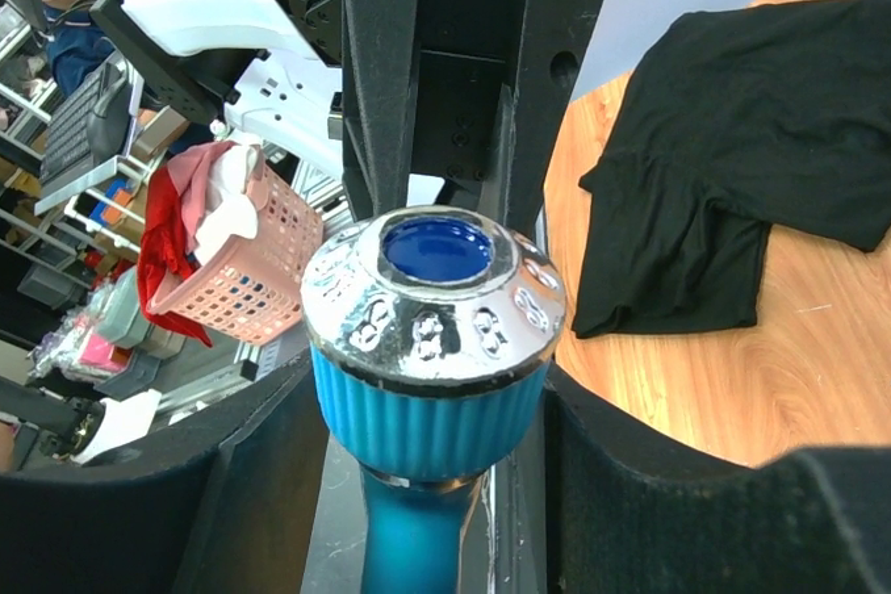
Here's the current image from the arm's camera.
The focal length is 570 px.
Tell me how far the end effector's fingertips are from the ribbed blue knob at pixel (433, 417). (in cm) Answer: 7.5 cm
